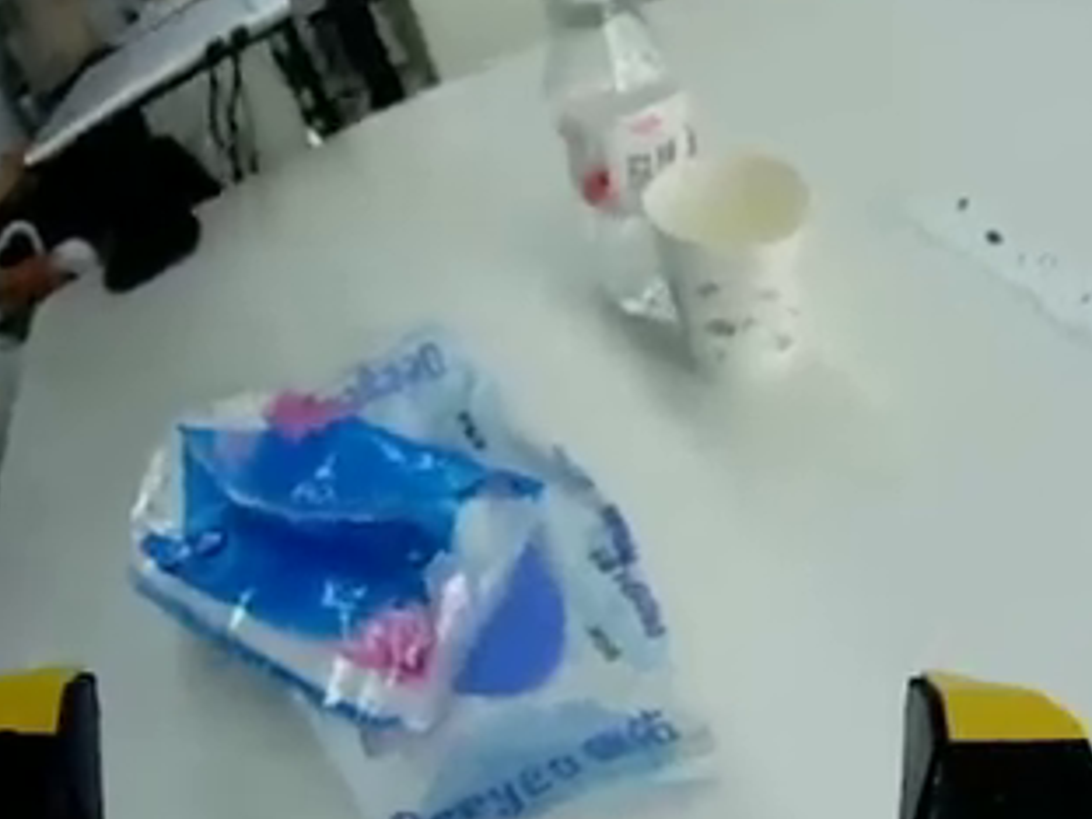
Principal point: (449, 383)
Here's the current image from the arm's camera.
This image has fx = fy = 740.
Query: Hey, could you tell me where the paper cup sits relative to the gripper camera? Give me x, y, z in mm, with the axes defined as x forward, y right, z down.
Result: (285, 99, -56)
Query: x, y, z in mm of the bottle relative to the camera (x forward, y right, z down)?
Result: (286, 55, -101)
